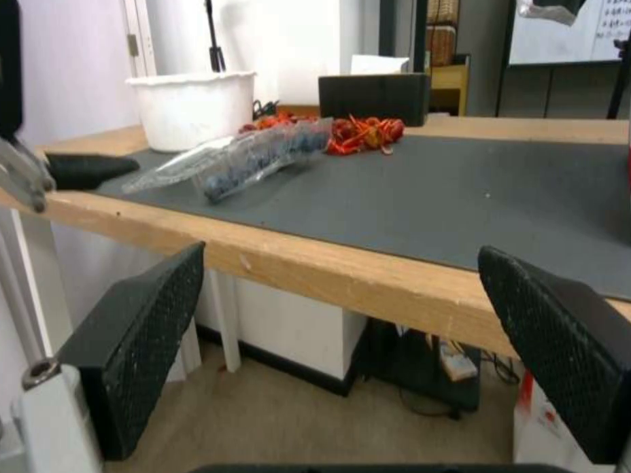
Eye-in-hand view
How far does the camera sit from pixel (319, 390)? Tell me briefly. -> Seen from the camera, pixel (319, 390) lies at a depth of 1.212 m.
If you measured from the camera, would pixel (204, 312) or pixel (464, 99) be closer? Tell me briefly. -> Between pixel (204, 312) and pixel (464, 99), the one more in the foreground is pixel (204, 312).
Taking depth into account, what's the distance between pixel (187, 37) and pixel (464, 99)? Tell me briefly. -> Between pixel (187, 37) and pixel (464, 99), the distance is 1.918 m.
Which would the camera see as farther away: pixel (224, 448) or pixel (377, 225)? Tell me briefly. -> Depth comparison of pixel (224, 448) and pixel (377, 225): the farther is pixel (224, 448).
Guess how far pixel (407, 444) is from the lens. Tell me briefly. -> Pixel (407, 444) has a depth from the camera of 1.024 m.
